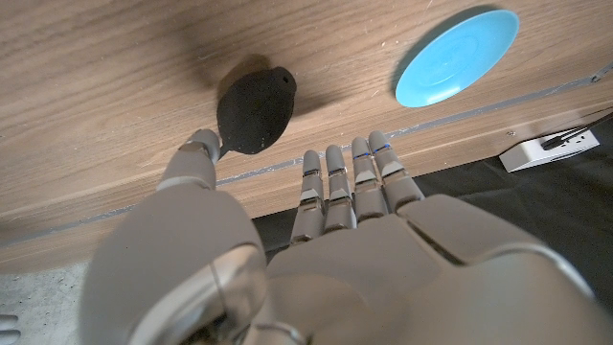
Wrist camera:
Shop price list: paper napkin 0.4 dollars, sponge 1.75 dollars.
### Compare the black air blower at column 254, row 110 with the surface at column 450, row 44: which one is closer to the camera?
the black air blower at column 254, row 110

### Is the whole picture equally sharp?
No, the picture is a little soft overall, and the nearest part of the robot's thumb is blurry.

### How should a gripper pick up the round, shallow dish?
Grip it gently by the rim and keep it level while lifting.

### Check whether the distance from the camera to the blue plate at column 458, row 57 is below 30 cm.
yes

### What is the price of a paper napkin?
A paper napkin costs 0.4 dollars.

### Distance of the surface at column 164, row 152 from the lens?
about 23.5 cm

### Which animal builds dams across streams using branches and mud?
The beaver

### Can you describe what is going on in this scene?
A grey robotic hand reaches over a wood-grain surface that holds a black bulb-shaped object and a blue plate. Off to the right, past the edge of the surface, is a white power outlet unit with a dark cable, against dark fabric.

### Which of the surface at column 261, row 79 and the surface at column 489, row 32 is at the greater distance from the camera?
the surface at column 489, row 32

